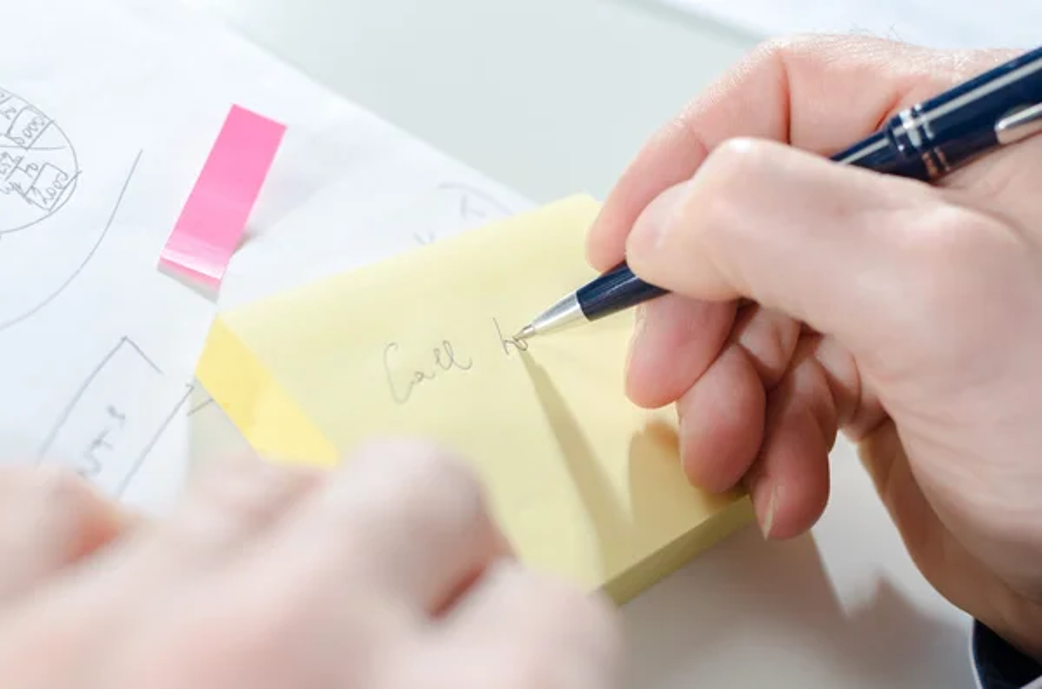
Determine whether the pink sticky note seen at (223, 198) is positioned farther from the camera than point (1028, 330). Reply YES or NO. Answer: YES.
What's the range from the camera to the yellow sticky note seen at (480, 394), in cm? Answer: 25.0 cm, roughly.
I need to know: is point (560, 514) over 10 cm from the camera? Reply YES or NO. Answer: YES.
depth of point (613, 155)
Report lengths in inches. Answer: Approximately 12.2 in.
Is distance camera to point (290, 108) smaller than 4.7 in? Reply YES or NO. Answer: NO.
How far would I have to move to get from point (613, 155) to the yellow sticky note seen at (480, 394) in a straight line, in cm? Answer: Approximately 8.2 cm.
